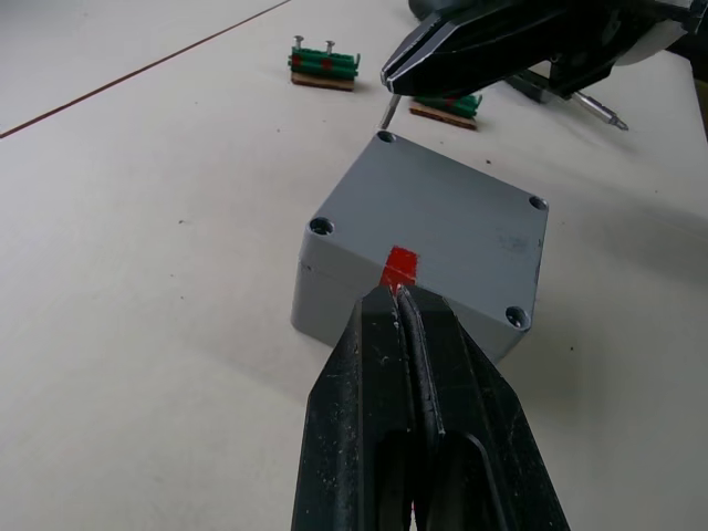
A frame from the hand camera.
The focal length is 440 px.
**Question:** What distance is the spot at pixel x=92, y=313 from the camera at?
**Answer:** I'd say 6.3 inches.

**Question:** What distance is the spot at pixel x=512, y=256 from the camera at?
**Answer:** I'd say 6.0 inches.

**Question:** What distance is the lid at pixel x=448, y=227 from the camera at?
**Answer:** I'd say 6.0 inches.

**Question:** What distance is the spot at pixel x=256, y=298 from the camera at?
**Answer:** I'd say 7.2 inches.

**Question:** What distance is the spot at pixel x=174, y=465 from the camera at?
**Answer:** I'd say 5.4 inches.

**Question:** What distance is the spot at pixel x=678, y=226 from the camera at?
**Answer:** I'd say 11.3 inches.

